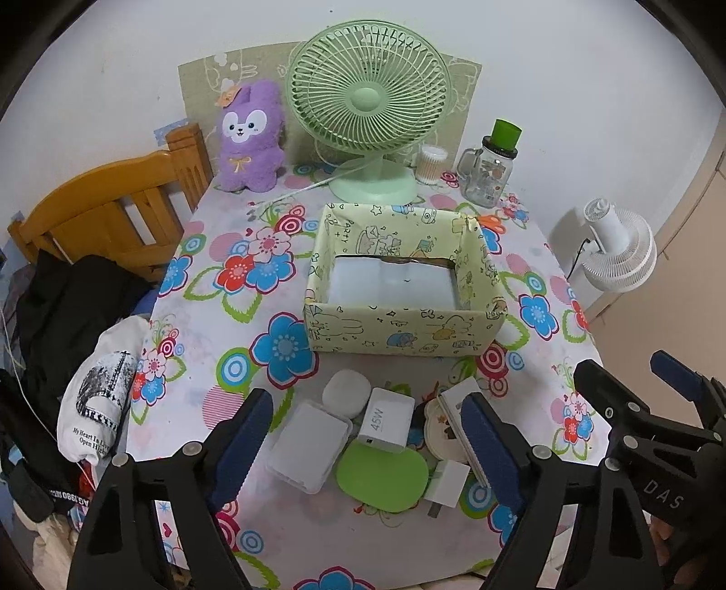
Operator: What distance separates the surface at (262, 449) from the camera?
Robot: 10.1in
Operator: distance camera the surface at (553, 385)
Robot: 12.5in
Operator: At what distance from the camera does the surface at (527, 124) appear?
Robot: 17.9in
Operator: How far is the surface at (445, 87) from me, looking through this camera?
Robot: 10.0in
Operator: Depth to the surface at (263, 343), please.
Robot: 12.5in
